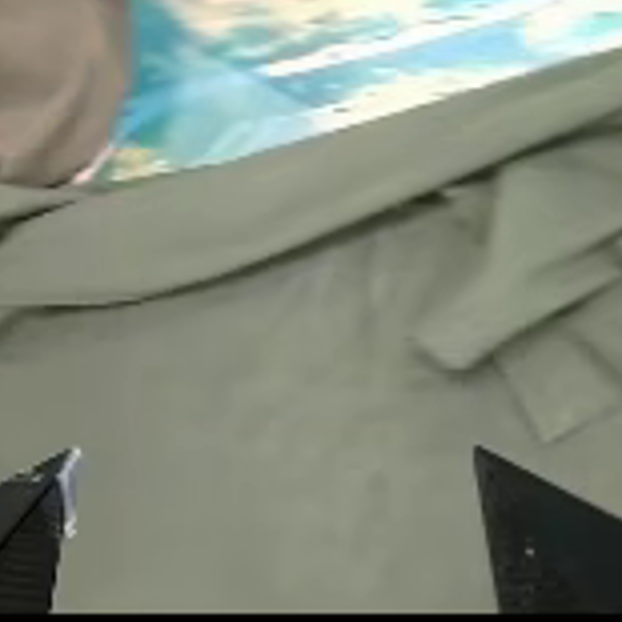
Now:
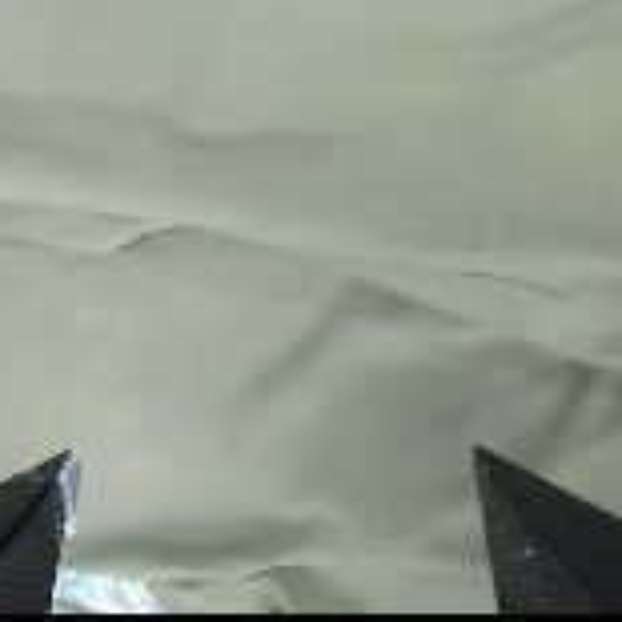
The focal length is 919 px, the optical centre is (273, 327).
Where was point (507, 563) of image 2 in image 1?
on the gripper
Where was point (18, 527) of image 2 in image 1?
on the gripper
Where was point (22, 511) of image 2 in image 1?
on the gripper
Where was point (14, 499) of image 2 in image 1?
on the gripper
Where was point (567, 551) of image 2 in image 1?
on the gripper
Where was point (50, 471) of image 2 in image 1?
on the gripper
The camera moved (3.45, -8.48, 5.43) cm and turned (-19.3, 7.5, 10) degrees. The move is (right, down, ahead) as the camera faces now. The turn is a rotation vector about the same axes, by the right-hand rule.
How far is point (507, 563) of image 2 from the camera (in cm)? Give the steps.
Match in image 1: it moves with the camera, so can't triangulate
Estimated depth ≈ 17.4 cm
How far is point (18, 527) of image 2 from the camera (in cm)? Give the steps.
Match in image 1: it moves with the camera, so can't triangulate
Estimated depth ≈ 16.1 cm
